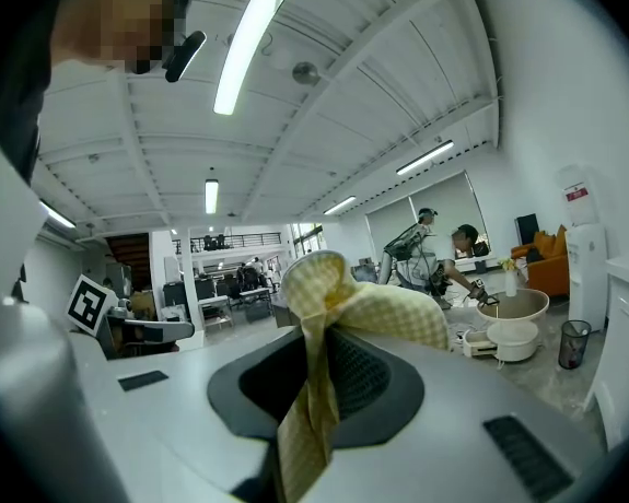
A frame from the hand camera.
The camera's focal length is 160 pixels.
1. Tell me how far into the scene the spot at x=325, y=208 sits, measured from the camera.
4.53 meters
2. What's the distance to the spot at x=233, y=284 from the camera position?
4.50 meters
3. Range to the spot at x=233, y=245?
4.84 meters
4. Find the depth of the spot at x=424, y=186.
3.61 meters
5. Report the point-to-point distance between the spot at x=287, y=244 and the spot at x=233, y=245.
1.68 meters
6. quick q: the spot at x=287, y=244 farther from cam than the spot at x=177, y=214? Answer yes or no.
yes
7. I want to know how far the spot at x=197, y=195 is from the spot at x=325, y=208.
3.15 meters
